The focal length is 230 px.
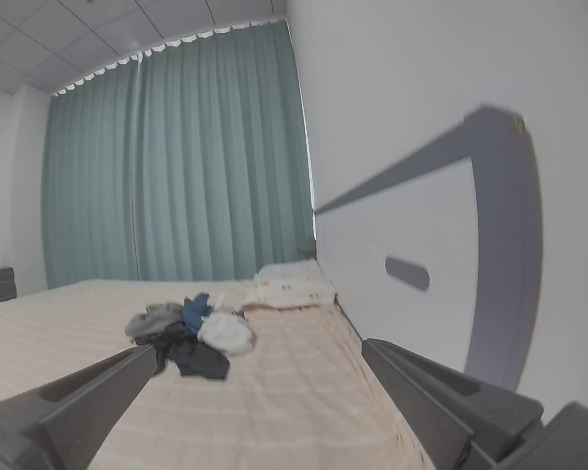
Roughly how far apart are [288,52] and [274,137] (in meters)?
0.917

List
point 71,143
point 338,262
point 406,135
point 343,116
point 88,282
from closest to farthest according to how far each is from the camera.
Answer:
point 406,135 < point 343,116 < point 338,262 < point 88,282 < point 71,143

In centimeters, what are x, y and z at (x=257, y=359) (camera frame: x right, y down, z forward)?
(-9.2, 34.8, 58.2)

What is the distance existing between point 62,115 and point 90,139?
79.7 cm

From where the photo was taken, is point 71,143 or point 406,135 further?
point 71,143

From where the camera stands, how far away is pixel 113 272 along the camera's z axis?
6.091ft

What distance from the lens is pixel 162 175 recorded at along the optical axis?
6.017 ft

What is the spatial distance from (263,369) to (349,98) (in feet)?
2.606

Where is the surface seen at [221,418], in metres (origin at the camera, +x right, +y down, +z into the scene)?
(-0.127, 0.358, 0.350)

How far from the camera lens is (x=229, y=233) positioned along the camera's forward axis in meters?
1.892

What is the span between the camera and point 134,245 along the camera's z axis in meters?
1.850

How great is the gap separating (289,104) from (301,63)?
394mm

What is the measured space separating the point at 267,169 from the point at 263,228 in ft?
1.673

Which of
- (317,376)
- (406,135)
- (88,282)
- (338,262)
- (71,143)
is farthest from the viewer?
(71,143)

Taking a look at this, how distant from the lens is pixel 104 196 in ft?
5.949

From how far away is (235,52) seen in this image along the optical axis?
1800 millimetres

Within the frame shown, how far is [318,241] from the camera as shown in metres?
1.478

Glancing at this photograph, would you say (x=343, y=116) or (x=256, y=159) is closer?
(x=343, y=116)

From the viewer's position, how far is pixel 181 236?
1873mm

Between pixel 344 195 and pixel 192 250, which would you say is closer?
pixel 344 195

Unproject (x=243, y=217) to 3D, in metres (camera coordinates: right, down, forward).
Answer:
(-0.428, -0.146, 1.894)

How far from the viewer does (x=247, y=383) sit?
0.470 metres

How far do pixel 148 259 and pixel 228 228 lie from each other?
0.866 m
